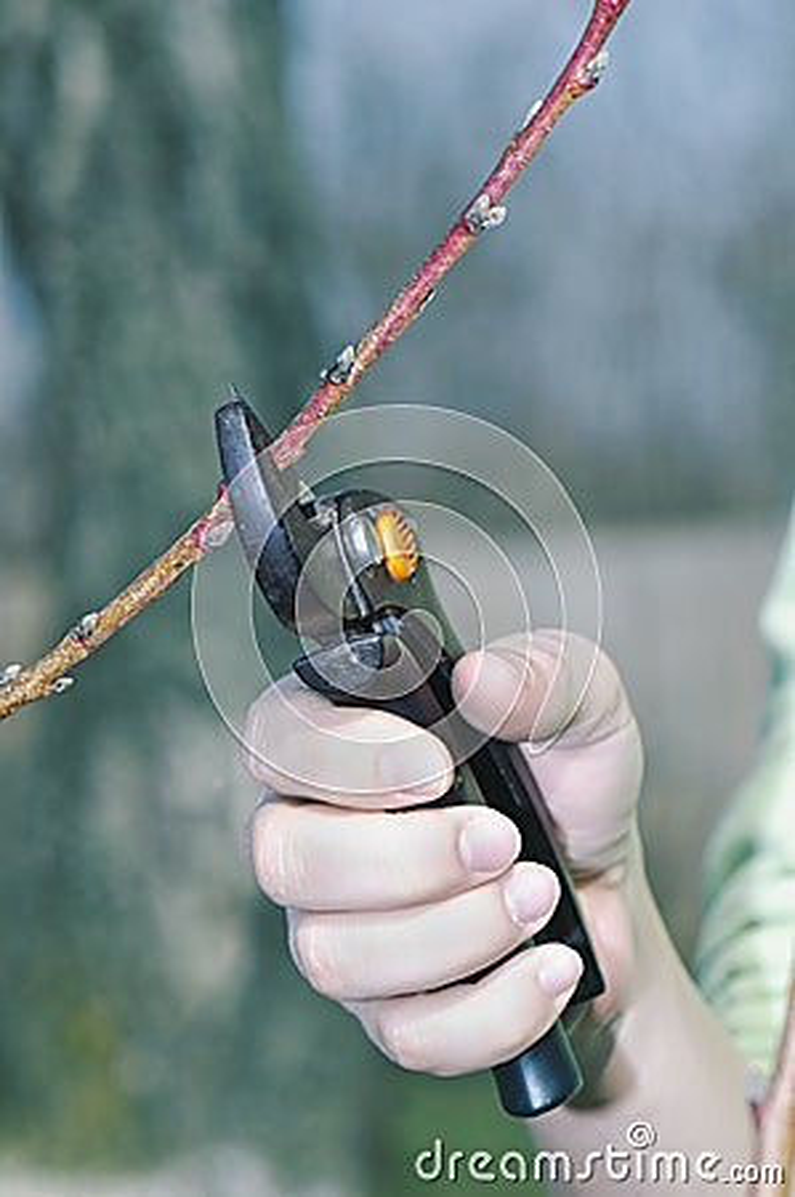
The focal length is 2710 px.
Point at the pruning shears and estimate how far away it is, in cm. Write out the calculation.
Location: (392, 671)
Edges: (237, 395), (578, 1086)
Size in pixels = √((578 − 237)² + (1086 − 395)²) = 771 px
Actual size ≈ 19.0 cm
Distance from the camera = focal length × actual size ÷ size in pixels = 2710 × 19.0 ÷ 771 = 66.8 cm
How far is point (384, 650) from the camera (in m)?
0.68
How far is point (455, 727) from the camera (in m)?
0.72
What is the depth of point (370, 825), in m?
0.76
